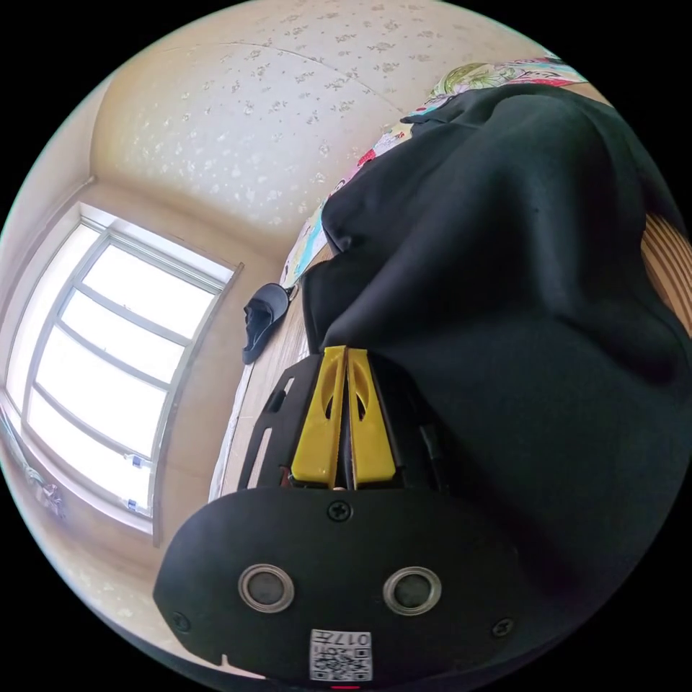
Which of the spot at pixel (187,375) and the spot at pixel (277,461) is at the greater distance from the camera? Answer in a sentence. The spot at pixel (187,375) is farther.
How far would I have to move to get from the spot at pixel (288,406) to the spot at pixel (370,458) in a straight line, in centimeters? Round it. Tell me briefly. Somewhere around 4 centimetres.
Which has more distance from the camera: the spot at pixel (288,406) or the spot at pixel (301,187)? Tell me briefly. The spot at pixel (301,187), by depth.
